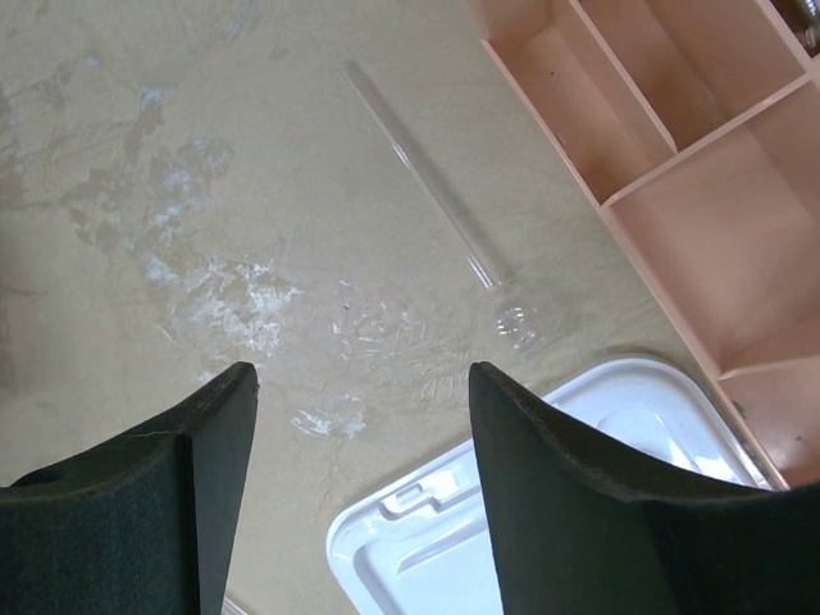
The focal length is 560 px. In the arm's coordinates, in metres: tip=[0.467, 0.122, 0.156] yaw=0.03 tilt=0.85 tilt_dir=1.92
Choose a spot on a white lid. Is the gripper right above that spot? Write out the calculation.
White lid: at (408, 538)
Going straight down, the gripper lands at: (459, 318)
Error right in the image ≈ -0.024 m
Error up in the image ≈ -0.117 m
Image right, in the arm's axes = (cos(yaw), sin(yaw)) = (cos(0.03), sin(0.03)) = (1.000, 0.030)
Image up, in the arm's axes = (-sin(yaw), cos(yaw)) = (-0.030, 1.000)
Move = error right · image right + error up · image up = -0.024 · (1.000, 0.030) + (-0.117) · (-0.030, 1.000) = (-0.020, -0.118) m
Goal = tip + move = (0.467, 0.122) + (-0.020, -0.118) = (0.447, 0.004) m
Distance to move = √((-0.020)² + (-0.118)²) = 0.120 m
Lined up (within 0.02 m)? 0.120 ≥ 0.02, so no
